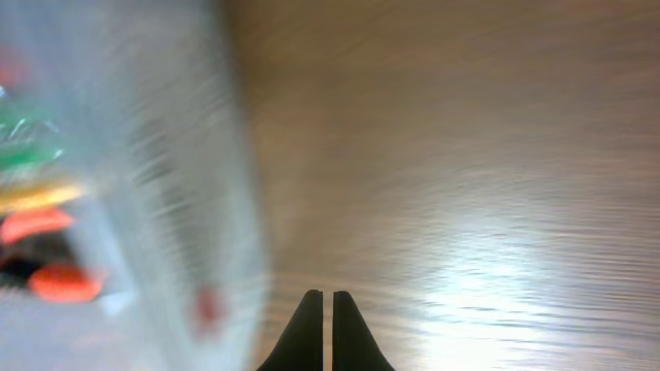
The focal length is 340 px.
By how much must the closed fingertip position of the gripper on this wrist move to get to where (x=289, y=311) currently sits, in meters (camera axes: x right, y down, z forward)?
(-0.021, 0.036, 0.090)

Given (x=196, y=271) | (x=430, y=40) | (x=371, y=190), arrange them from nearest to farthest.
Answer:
(x=430, y=40)
(x=371, y=190)
(x=196, y=271)

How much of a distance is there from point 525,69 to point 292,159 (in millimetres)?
102

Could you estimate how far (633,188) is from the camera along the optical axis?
14.4 centimetres

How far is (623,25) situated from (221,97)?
0.158 meters

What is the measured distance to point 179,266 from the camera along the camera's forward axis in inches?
6.98

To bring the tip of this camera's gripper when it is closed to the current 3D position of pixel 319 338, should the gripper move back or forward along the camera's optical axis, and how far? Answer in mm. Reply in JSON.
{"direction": "back", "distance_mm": 27}

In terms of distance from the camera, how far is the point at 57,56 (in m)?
0.140

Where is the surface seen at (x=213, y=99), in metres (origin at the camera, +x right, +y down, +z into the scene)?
(-0.049, -0.037, 0.145)

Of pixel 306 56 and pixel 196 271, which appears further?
pixel 196 271

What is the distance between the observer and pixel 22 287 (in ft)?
0.620

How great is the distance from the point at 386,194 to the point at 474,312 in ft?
0.272

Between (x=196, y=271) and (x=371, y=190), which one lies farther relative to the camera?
(x=196, y=271)

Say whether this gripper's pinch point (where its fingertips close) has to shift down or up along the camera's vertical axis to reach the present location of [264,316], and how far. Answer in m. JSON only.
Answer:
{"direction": "down", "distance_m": 0.040}

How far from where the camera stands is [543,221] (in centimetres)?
15.3

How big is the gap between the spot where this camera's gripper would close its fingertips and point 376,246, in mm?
75

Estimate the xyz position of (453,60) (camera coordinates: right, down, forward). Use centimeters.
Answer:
(5.0, -4.9, 13.2)

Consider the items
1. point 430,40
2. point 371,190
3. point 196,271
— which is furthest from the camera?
point 196,271

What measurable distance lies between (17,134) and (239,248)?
0.115m

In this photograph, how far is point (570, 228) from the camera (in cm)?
15.3

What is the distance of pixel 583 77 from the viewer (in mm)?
130

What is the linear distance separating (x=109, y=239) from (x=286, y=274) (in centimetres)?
9.3

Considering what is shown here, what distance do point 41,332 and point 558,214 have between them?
296 millimetres

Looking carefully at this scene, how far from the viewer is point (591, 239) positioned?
154mm

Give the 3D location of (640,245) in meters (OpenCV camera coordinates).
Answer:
(0.145, 0.028, 0.153)

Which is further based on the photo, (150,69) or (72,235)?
(72,235)

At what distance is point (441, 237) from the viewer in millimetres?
160
